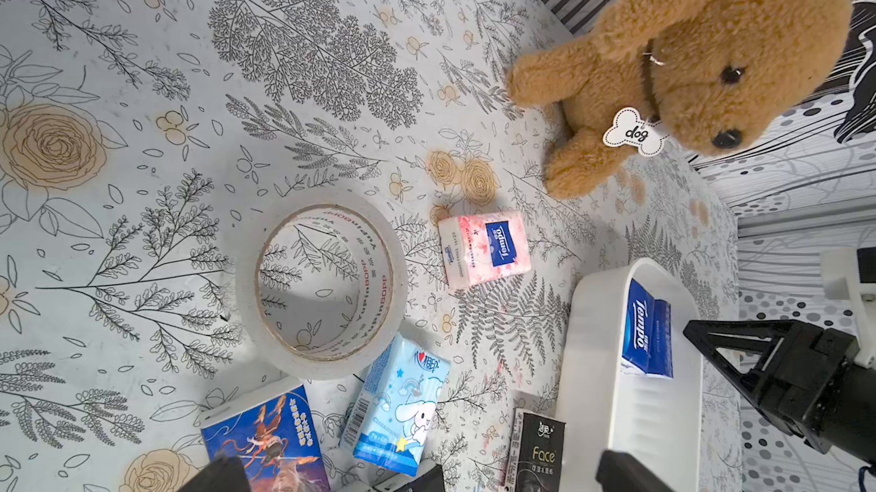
With respect to the tape roll, does a rightward slide of the gripper in the camera image move it toward it or away from it? Answer: Away from it
Which side of the gripper, from the camera's view, would a correct description put the tape roll on, right or left? Answer: Left
If this photo were mirrored left to right, would the white storage box at (629,413) end up on the left half? Answer: Yes
On which side should I place a label so it stays clear of the white storage box at (629,413), left or right? Answer: Left
